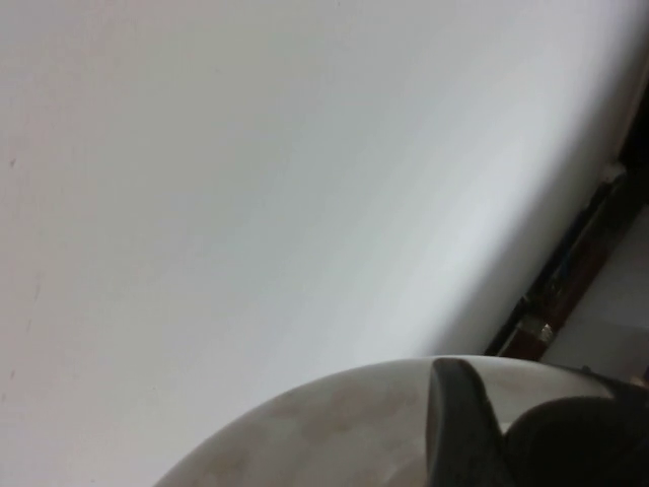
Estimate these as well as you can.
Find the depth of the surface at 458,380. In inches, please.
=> 4.0 inches.
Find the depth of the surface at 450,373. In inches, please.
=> 4.1 inches.
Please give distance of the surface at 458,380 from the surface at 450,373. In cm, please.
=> 0.4 centimetres.
